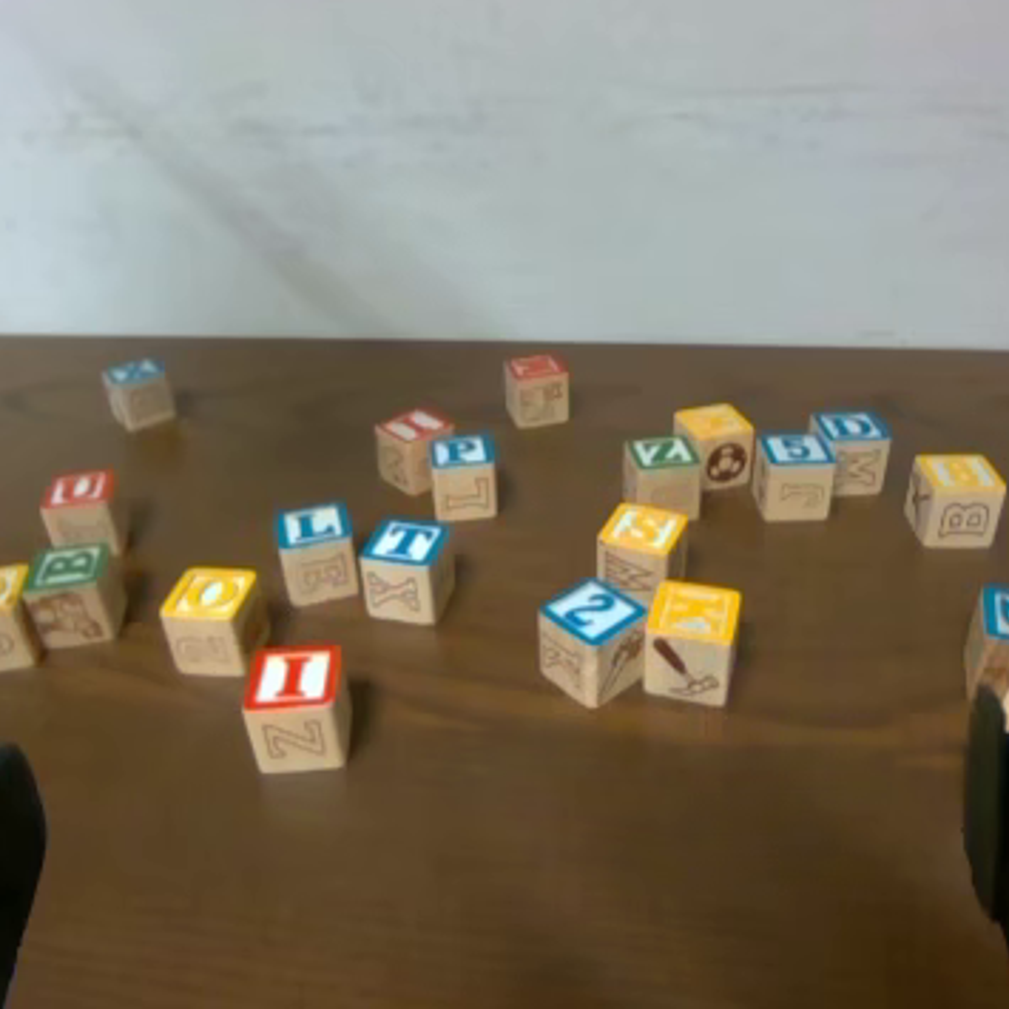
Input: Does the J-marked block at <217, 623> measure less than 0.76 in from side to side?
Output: no
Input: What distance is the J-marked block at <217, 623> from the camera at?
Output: approx. 341 mm
